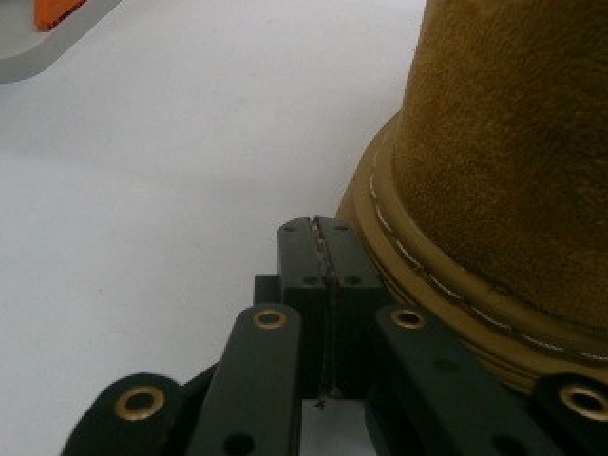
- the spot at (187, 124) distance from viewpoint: 17.5 cm
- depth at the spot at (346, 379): 7.7 cm
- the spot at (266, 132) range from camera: 17.7 cm
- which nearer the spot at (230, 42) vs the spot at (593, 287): the spot at (593, 287)
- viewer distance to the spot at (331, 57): 21.5 cm
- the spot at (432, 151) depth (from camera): 8.8 cm
